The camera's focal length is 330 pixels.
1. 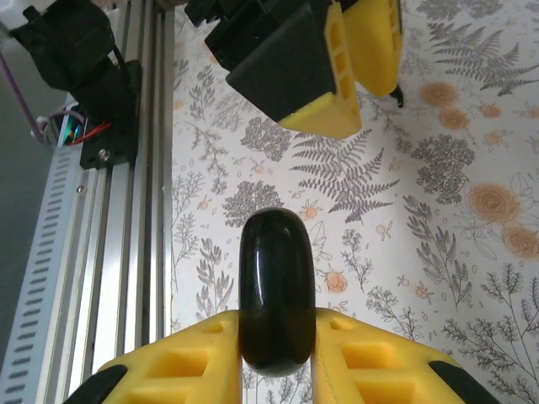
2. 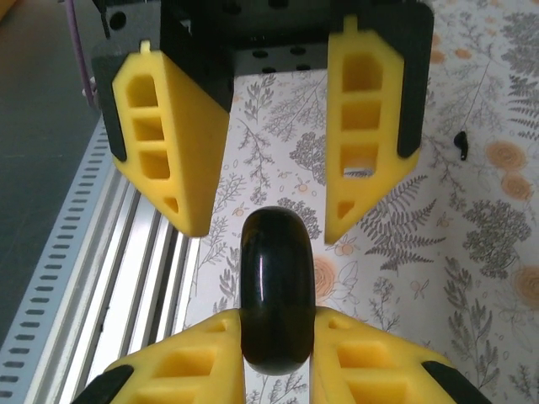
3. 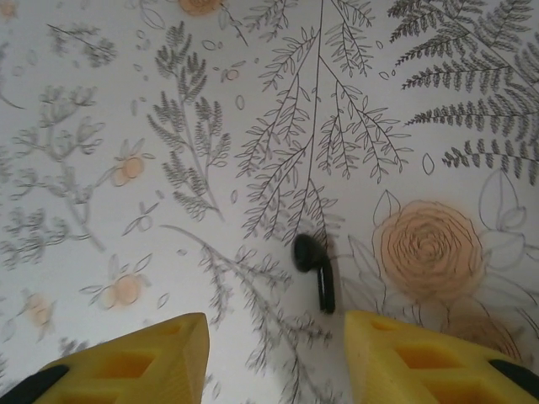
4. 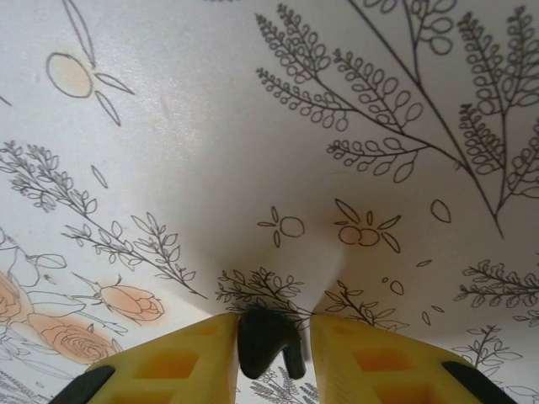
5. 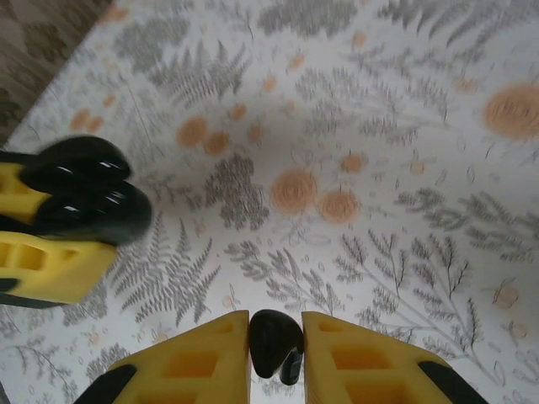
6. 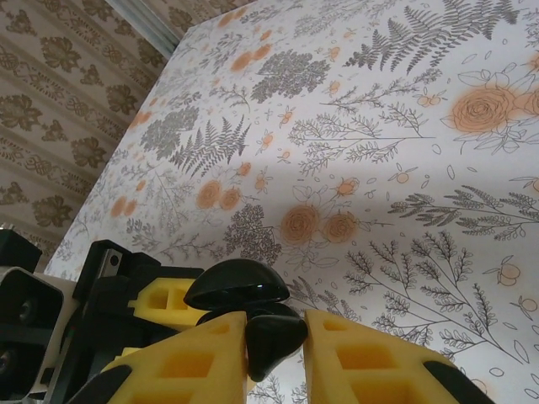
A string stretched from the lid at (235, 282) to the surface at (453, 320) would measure 0.15 metres.
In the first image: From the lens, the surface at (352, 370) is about 0.06 metres away.
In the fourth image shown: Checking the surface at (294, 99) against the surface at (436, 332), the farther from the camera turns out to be the surface at (436, 332).
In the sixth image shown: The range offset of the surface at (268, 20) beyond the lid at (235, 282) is 0.39 metres.
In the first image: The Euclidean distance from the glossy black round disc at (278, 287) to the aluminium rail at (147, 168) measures 0.36 metres.
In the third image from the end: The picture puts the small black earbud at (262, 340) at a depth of 0.08 metres.
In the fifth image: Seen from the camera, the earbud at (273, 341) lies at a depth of 0.08 metres.
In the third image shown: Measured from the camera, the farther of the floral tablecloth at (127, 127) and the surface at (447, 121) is the floral tablecloth at (127, 127).
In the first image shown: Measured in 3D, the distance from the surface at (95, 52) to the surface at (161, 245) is 0.23 metres.
